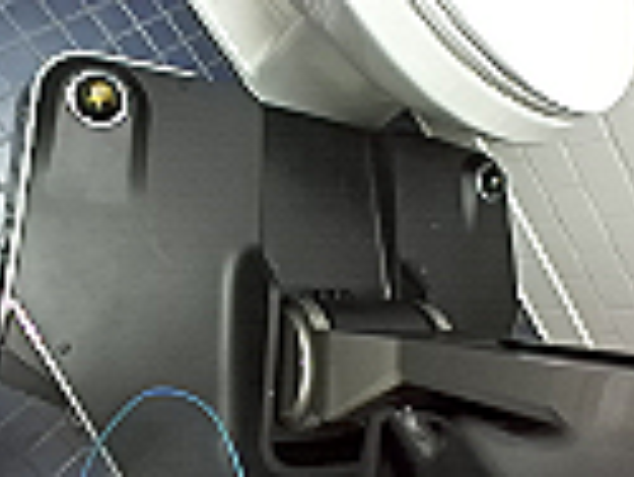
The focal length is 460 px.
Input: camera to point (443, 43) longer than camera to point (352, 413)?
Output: yes
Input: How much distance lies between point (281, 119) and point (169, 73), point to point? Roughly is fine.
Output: 16 cm
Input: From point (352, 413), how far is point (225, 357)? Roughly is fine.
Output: 14 cm
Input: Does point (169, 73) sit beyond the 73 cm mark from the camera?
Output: no
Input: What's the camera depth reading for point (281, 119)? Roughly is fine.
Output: 59 cm
